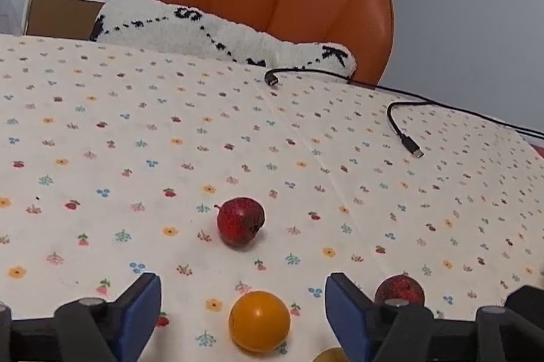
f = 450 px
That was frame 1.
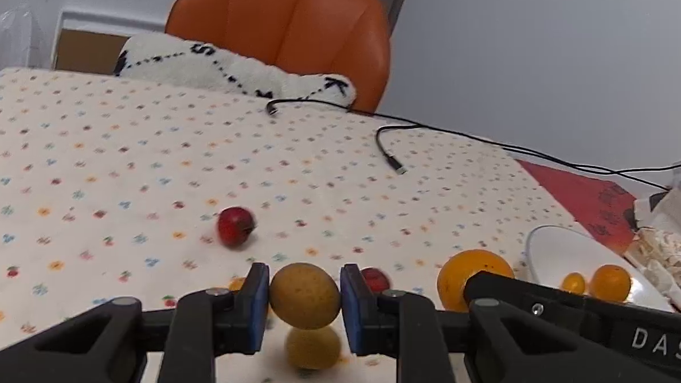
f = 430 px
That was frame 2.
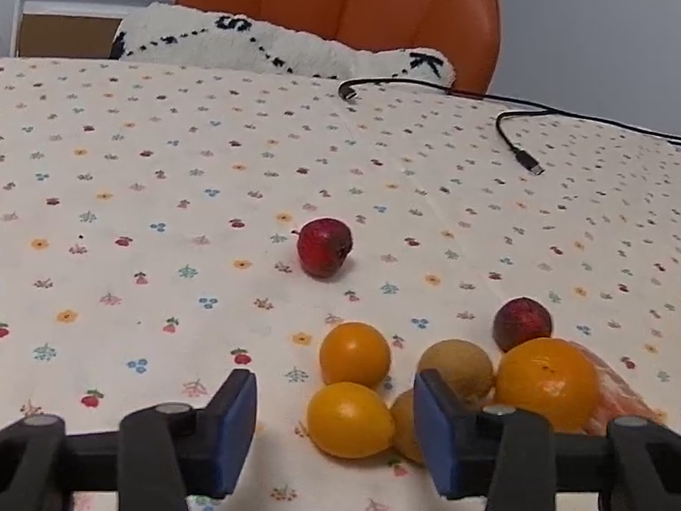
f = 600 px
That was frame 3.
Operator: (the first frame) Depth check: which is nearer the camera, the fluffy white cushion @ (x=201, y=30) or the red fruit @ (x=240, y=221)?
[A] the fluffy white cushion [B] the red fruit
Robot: [B]
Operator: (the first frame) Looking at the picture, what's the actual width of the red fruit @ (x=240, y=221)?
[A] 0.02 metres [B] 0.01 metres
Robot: [A]
